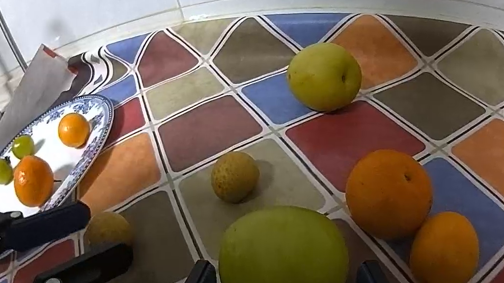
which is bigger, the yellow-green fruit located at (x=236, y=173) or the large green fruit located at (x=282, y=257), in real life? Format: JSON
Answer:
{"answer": "large green fruit"}
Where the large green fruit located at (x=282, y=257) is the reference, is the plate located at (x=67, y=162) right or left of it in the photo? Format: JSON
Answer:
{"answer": "left"}
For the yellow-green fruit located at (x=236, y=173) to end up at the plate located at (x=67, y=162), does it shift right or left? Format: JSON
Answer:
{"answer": "left"}
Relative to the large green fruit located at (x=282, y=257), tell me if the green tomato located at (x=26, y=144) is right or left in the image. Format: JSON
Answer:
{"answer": "left"}
